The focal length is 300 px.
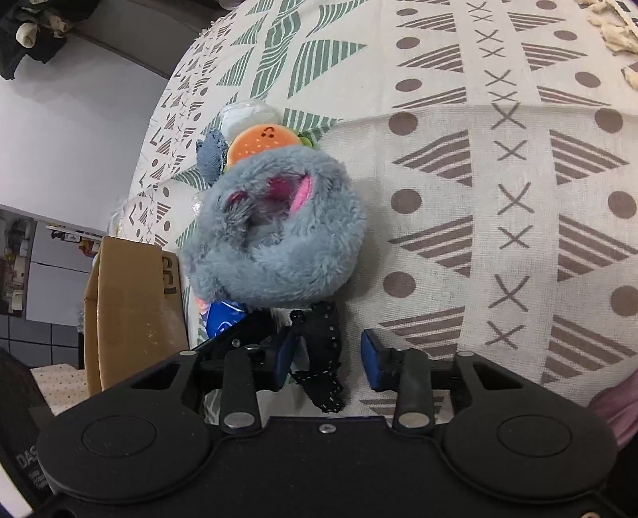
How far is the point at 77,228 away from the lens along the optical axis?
1019 mm

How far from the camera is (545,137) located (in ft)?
0.353

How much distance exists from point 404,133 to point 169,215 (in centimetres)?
31.2

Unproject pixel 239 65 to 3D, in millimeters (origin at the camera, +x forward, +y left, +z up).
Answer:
(311, 113, 253)

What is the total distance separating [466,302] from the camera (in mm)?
126

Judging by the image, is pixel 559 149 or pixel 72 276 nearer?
pixel 559 149

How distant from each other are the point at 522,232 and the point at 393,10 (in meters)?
0.207

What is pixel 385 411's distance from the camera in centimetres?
13.4

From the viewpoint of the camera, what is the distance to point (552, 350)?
0.095m

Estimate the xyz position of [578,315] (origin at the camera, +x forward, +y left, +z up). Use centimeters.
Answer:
(9.1, -10.6, -2.3)

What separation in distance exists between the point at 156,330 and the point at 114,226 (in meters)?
1.145

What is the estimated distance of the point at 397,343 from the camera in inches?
5.60

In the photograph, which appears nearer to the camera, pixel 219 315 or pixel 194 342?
pixel 219 315

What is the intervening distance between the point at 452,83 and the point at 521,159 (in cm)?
6.7

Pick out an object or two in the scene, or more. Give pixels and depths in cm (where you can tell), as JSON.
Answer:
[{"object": "grey plush toy", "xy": [276, 227], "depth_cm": 13.0}, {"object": "black lace-trimmed strip", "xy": [324, 350]}]

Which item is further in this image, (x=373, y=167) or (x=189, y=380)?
(x=373, y=167)

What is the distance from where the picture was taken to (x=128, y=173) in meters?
1.167

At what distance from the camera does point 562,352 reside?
92mm
